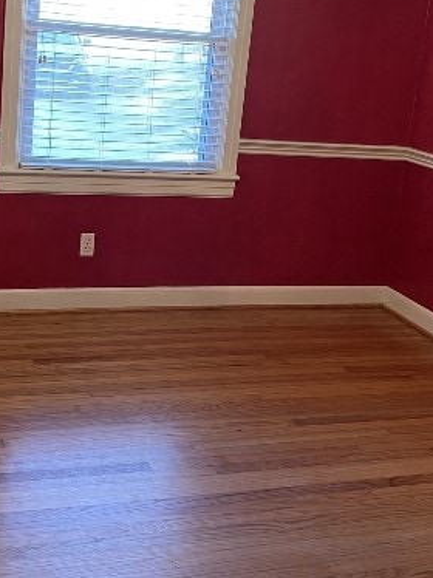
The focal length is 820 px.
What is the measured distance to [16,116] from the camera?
12.2ft

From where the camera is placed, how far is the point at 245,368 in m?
3.71

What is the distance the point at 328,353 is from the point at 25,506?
189cm

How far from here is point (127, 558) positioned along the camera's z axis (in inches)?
93.1

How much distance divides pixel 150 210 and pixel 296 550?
6.80 ft

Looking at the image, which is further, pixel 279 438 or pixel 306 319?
pixel 306 319

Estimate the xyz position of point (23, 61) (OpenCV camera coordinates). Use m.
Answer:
(-0.89, -1.06, 3.65)

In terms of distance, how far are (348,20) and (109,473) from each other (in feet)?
8.64

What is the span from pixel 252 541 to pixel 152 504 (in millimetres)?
334

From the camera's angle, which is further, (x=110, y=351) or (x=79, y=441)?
(x=110, y=351)

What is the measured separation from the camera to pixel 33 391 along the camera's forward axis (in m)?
3.25

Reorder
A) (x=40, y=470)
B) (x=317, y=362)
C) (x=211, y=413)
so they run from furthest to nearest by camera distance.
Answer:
(x=317, y=362) → (x=211, y=413) → (x=40, y=470)

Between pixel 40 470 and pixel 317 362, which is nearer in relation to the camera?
pixel 40 470

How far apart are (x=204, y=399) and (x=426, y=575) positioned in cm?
116

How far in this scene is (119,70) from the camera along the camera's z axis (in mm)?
3803

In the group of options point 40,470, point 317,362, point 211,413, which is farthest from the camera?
point 317,362

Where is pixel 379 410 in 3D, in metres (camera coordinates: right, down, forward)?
(0.66, 0.49, 3.49)

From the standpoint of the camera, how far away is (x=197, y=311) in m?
4.33

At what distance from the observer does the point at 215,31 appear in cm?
395

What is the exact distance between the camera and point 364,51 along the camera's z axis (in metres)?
4.25

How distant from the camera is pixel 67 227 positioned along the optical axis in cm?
400

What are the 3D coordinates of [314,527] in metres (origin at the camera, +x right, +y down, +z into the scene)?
(0.30, 0.73, 2.63)

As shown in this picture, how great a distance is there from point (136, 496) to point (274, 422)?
772 millimetres
